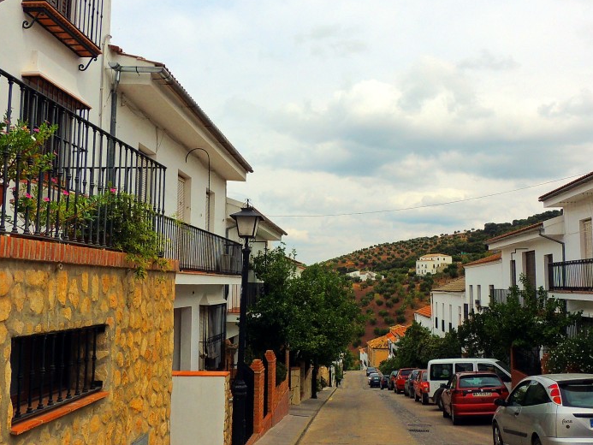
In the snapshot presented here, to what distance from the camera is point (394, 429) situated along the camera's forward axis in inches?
685

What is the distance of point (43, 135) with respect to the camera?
15.3ft

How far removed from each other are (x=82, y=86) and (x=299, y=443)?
9.07 meters

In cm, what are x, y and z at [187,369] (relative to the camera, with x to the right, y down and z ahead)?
(-251, 339, 1549)

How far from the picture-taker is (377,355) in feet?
256

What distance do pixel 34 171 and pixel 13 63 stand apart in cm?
435

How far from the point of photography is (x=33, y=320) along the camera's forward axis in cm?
446

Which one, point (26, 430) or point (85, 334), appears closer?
point (26, 430)

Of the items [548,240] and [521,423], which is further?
[548,240]

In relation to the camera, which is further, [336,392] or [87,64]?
[336,392]

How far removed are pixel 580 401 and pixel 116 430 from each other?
21.6 feet

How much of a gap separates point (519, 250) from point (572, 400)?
67.9 ft

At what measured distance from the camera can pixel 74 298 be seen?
5.10 m

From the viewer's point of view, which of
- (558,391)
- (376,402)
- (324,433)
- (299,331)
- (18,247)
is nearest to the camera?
(18,247)

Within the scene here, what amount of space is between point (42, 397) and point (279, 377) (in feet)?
50.4

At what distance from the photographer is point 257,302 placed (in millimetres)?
23153

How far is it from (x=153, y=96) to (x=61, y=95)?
7.88 ft

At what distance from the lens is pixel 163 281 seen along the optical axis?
23.8 ft

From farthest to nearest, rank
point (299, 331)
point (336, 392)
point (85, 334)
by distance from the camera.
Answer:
point (336, 392) → point (299, 331) → point (85, 334)

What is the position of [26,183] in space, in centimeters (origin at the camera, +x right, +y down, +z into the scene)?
(-193, -28, 482)

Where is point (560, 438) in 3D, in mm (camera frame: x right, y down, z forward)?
(3640, 2983, 9163)

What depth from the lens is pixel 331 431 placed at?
17268 millimetres

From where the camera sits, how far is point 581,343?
633 inches
